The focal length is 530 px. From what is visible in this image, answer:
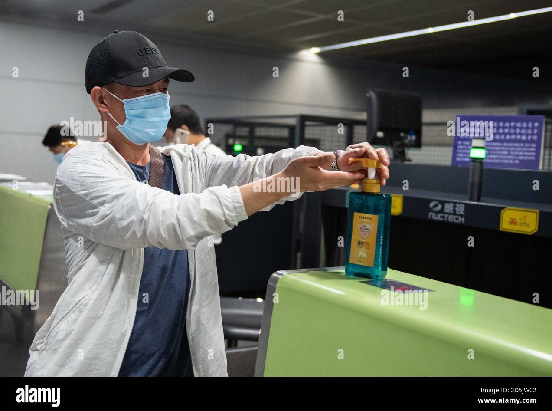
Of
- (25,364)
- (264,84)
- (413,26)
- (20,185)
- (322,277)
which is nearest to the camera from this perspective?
(322,277)

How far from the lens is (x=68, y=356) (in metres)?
1.03

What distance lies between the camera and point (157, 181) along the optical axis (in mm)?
1193

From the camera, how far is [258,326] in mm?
1960

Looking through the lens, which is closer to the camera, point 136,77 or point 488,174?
point 136,77

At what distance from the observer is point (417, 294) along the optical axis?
0.85 meters

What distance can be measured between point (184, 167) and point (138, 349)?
0.41 m

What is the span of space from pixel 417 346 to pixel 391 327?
47 millimetres

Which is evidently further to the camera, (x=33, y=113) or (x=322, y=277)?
(x=33, y=113)

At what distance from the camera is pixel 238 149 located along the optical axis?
5160mm

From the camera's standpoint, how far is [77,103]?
667cm

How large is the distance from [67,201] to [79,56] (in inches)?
247

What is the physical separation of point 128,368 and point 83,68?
636 cm

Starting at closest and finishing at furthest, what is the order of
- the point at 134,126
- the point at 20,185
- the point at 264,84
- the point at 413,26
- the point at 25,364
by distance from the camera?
the point at 134,126, the point at 25,364, the point at 20,185, the point at 413,26, the point at 264,84

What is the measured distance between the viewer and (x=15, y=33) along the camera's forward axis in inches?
246

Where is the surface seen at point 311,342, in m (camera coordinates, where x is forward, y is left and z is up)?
(0.88, -0.06, -0.23)

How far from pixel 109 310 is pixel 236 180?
17.4 inches

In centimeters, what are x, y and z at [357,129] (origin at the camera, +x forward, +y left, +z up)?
(700, -108, 101)

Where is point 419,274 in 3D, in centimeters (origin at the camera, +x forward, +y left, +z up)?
(259, -70, -33)

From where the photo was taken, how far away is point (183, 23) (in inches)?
260

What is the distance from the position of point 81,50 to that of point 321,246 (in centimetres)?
510

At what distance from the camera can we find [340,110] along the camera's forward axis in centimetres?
894

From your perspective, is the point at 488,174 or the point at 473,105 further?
the point at 473,105
